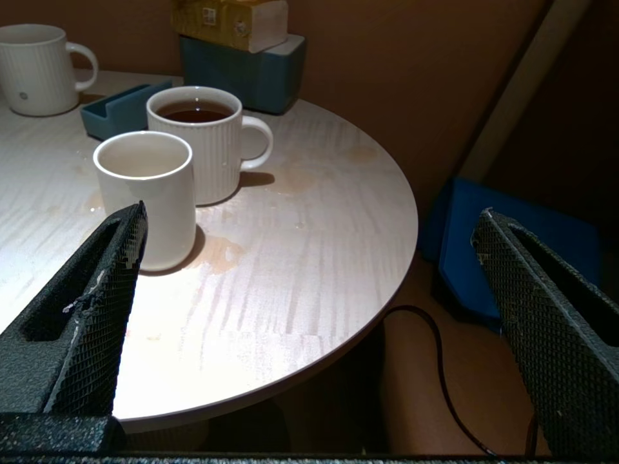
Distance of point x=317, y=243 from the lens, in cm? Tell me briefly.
Depth: 39.8 cm.
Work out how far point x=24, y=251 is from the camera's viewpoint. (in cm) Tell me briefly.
Looks like 35.8 cm.
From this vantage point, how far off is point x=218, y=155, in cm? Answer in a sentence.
I'd estimate 39.2 cm.
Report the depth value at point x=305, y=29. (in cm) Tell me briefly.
68.1 cm, roughly.
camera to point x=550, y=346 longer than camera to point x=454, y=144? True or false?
false
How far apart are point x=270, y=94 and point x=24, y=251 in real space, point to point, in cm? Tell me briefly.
38.0 cm
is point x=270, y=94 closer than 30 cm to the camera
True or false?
false
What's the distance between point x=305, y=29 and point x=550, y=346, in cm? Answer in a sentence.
They're about 69.5 cm apart.
